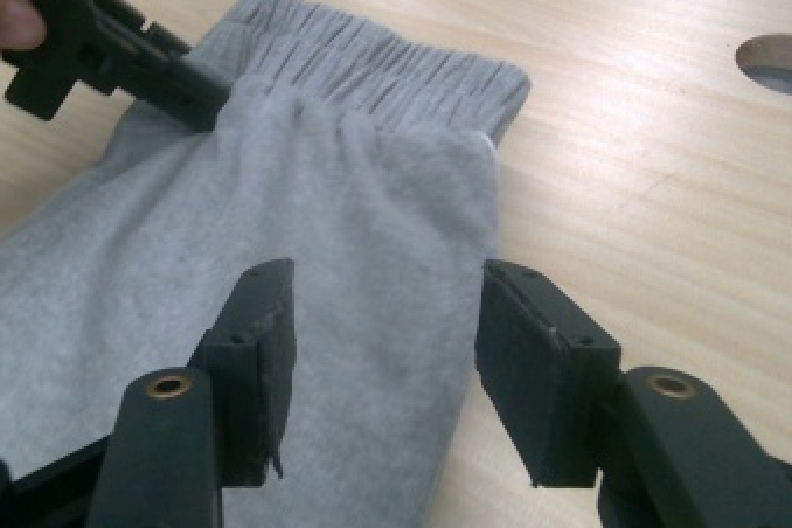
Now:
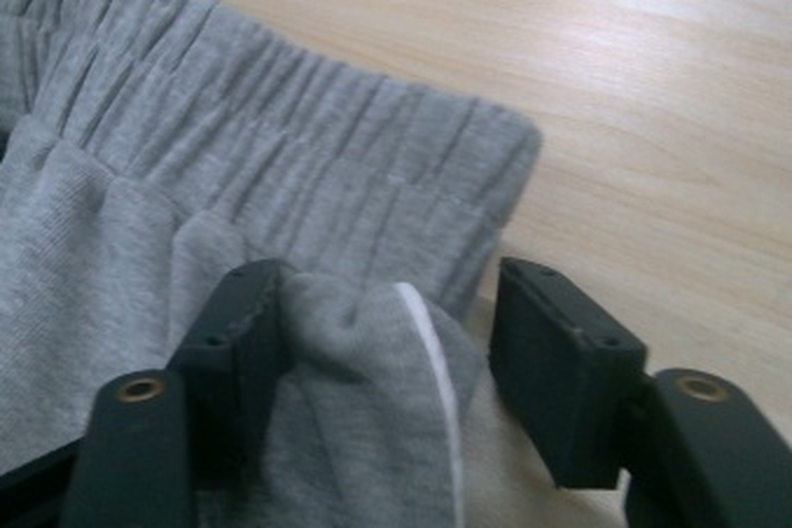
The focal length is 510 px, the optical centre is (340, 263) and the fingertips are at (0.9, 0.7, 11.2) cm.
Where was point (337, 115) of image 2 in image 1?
[427, 68]
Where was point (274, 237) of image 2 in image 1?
[389, 120]
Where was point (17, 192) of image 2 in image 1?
[251, 108]
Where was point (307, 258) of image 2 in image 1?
[408, 125]
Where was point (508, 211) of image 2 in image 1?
[515, 112]
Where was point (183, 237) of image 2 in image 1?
[343, 124]
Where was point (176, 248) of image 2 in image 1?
[340, 130]
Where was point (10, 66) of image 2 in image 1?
[234, 50]
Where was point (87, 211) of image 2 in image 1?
[295, 114]
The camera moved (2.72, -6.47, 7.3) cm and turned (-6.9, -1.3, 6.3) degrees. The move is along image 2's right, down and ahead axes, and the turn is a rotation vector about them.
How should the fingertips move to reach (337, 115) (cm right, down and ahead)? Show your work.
In image 1: (427, 68)
Lens distortion: small
With the camera's turn undone = (427, 68) rotated by (6.9, 1.3, -6.3) degrees = (417, -17)
Disparity in y = -17 - 115 = -132 px
Pixels from centre = -17 - 263 = -280 px
Depth = (focal length * move down - pixels from centre * move ahead) / disparity = (510 * (-6.47) - (-280) * 7.3) / (-132) = (-3299.7 - (-2044)) / (-132) = -1255.7 / (-132) = 9.5 cm
Right of the camera = (x - centre x) * depth / focal length = (337 - 340) * 9.5 / 510 = -0.1 cm
Down from the camera = (y - centre y) * depth / focal length = (115 - 263) * 9.5 / 510 = -2.8 cm
From the fingertips = (right, down, depth) - fingertips = (-0.1, -2.8, 9.5) - (0.9, 0.7, 11.2) = (-1.0, -3.5, -1.7) cm
If I closed now, would that point be between the fingertips? no
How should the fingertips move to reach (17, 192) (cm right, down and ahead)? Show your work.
In image 1: (251, 108)
Lens distortion: small
With the camera's turn undone = (251, 108) rotated by (6.9, 1.3, -6.3) degrees = (239, 50)
Disparity in x = 239 - 17 = 222 px
Pixels from centre = 239 - 340 = -101 px
Depth = (focal length * move right - pixels from centre * move ahead) / disparity = (510 * 2.72 - (-101) * 7.3) / 222 = (1387.2 - (-737.3)) / 222 = 2124.5 / 222 = 9.6 cm
Right of the camera = (x - centre x) * depth / focal length = (17 - 340) * 9.6 / 510 = -6.1 cm
Down from the camera = (y - centre y) * depth / focal length = (192 - 263) * 9.6 / 510 = -1.3 cm
From the fingertips = (right, down, depth) - fingertips = (-6.1, -1.3, 9.6) - (0.9, 0.7, 11.2) = (-7.0, -2.0, -1.6) cm
If I closed now, would that point be between the fingertips? no
